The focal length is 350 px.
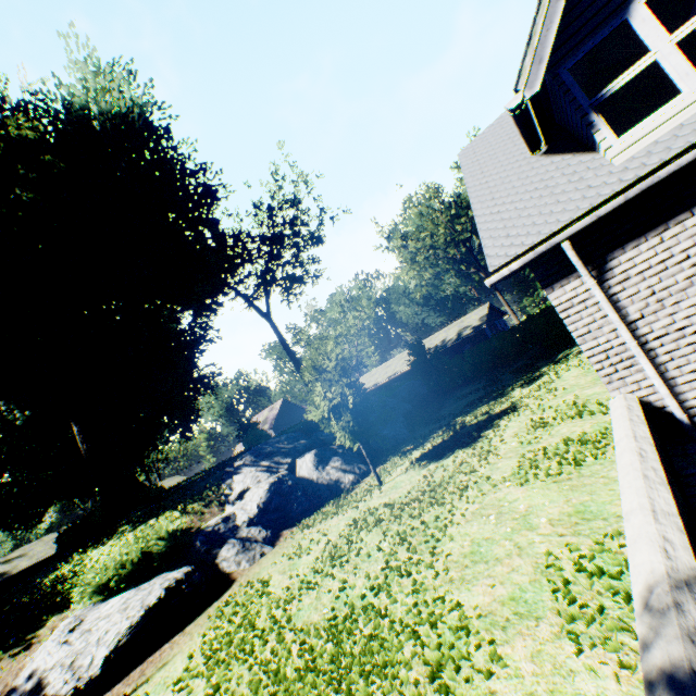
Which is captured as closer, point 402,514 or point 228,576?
point 402,514

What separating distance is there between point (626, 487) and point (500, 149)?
832cm

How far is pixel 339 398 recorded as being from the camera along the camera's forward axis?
10242mm

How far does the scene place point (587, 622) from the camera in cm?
302

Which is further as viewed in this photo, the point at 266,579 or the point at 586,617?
the point at 266,579

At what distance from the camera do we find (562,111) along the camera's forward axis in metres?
6.06

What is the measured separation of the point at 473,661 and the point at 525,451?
5168 millimetres

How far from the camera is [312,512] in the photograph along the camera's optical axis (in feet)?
40.0

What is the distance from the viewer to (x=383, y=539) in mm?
6965

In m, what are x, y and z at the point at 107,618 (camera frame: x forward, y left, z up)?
(8.10, 5.61, -6.29)

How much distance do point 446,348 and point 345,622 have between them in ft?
119

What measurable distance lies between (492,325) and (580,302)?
119 ft

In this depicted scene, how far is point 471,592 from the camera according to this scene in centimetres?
418

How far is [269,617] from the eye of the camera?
244 inches

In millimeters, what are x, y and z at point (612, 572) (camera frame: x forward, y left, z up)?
(3379, -2571, -2180)

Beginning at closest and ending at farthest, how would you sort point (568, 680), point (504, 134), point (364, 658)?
1. point (568, 680)
2. point (364, 658)
3. point (504, 134)

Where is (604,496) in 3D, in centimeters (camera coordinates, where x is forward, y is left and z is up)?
(466, -343, -199)

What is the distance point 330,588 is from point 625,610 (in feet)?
15.1

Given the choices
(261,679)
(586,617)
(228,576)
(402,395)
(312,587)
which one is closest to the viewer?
(586,617)

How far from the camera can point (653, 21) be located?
4.62 meters

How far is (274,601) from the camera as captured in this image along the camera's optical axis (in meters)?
6.84

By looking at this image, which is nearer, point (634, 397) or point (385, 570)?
point (634, 397)

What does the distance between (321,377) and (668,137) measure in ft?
30.6
